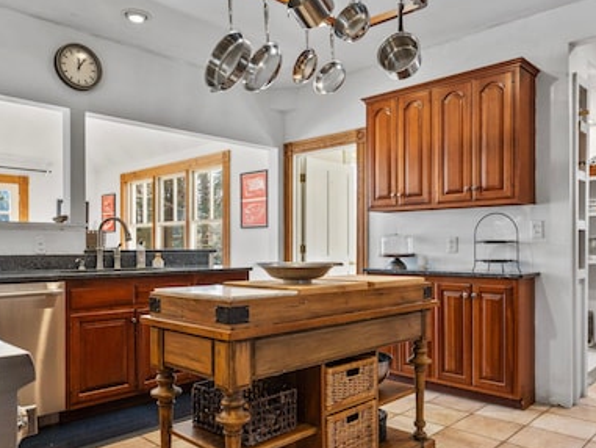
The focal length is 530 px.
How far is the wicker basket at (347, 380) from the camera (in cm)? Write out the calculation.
Opposite edges: (376, 355), (326, 410)
Real span ~ 31.4 cm
Span in the image = sqrt((376 - 326)**2 + (410 - 355)**2) = 74 px
Depth = focal length * real span / span in the image = 530 * 31.4 / 74 = 224.9 cm
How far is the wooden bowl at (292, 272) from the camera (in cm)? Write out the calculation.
Opposite edges: (257, 265), (336, 265)
Real span ~ 33.7 cm
Span in the image = 336 - 257 = 79 px
Depth = focal length * real span / span in the image = 530 * 33.7 / 79 = 226.1 cm
